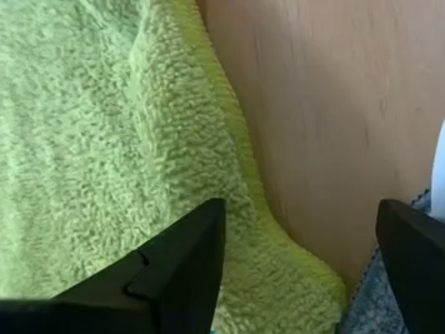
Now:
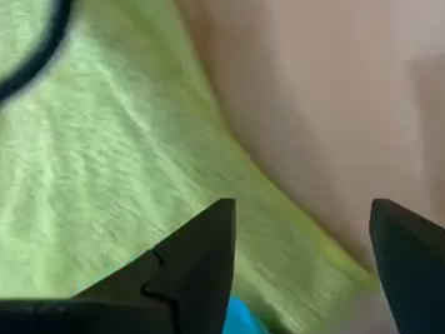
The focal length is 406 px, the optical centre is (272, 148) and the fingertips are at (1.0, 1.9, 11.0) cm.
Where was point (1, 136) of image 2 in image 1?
out of view
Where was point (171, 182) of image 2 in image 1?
[154, 170]
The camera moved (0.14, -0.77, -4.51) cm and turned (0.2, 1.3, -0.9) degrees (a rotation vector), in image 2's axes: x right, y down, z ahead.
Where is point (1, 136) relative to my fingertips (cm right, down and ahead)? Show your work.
In image 1: out of view, so can't triangulate
Estimated depth ≈ 26.0 cm
Right of the camera ≈ -17.6 cm
Down from the camera ≈ -0.7 cm
Offset = (right, down, depth) - fingertips = (-17.6, -0.7, 26.0) - (1.0, 1.9, 11.0) = (-18.6, -2.6, 15.0) cm
Would closing now pinch that exact spot? no
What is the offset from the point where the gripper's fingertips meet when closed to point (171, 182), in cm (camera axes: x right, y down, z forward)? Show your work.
In image 1: (154, 170)
Lens distortion: small
With the camera's turn undone = (154, 170) rotated by (-0.2, -1.3, 0.9) degrees = (144, 170)
Parallax in x = 144 - 171 = -27 px
Pixels from centre = 144 - 272 = -128 px
Depth = (focal length · move right - pixels from centre · move ahead) / parallax = (406 · 0.14 - (-128) · (-4.51)) / (-27) = (56.84 - 577.28) / (-27) = -520.44 / (-27) = 19.3 cm
Right of the camera = (x - centre x) · depth / focal length = (171 - 272) · 19.3 / 406 = -4.8 cm
Down from the camera = (y - centre y) · depth / focal length = (182 - 148) · 19.3 / 406 = 1.6 cm
Offset = (right, down, depth) - fingertips = (-4.8, 1.6, 19.3) - (1.0, 1.9, 11.0) = (-5.8, -0.3, 8.3) cm
Would closing now pinch that exact spot? no
